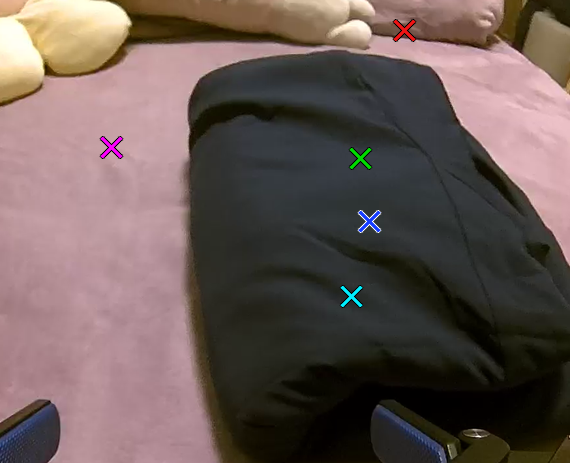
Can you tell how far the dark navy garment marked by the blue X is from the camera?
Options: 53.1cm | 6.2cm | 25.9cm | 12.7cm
25.9cm
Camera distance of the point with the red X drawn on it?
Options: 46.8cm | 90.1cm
90.1cm
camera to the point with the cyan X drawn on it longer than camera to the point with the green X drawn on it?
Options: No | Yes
No
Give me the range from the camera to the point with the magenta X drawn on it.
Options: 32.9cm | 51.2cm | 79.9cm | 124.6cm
51.2cm
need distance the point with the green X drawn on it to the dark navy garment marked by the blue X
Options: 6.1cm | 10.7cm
6.1cm
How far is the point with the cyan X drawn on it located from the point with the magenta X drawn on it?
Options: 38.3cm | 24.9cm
38.3cm
